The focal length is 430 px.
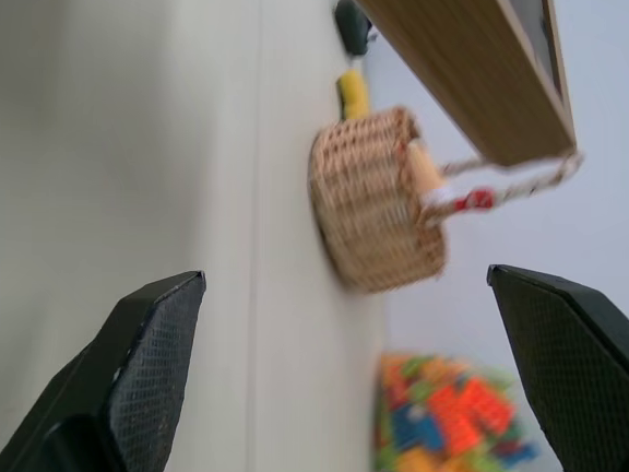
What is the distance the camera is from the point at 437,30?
124mm

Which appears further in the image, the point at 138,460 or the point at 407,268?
the point at 407,268

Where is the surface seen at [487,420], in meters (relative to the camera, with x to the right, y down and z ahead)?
(0.174, 0.186, 0.432)

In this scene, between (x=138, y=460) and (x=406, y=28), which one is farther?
(x=406, y=28)

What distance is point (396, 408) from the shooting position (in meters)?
0.46

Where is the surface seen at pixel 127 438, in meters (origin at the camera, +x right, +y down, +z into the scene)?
(-0.027, 0.029, 0.061)

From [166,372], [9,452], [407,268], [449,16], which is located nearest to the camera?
[9,452]

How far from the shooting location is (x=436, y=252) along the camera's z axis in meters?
0.41

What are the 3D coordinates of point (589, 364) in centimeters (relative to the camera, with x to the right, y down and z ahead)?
(4.3, 2.0, 6.8)

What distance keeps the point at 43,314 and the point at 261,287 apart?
0.15 meters

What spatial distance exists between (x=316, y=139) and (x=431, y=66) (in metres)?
0.29

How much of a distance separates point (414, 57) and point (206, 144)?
5.30 inches

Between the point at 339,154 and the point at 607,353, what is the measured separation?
33.7 centimetres

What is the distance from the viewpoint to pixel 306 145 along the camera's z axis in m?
0.40

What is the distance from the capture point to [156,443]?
7.0 cm

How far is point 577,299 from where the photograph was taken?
72mm

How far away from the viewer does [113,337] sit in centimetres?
6.6

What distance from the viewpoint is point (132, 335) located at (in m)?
0.07

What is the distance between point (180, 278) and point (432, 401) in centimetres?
41.9

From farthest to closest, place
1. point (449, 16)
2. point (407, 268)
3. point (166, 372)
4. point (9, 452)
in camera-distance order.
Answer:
point (407, 268), point (449, 16), point (166, 372), point (9, 452)

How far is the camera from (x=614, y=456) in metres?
0.06

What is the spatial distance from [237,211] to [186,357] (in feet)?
0.57

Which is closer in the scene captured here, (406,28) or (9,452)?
(9,452)
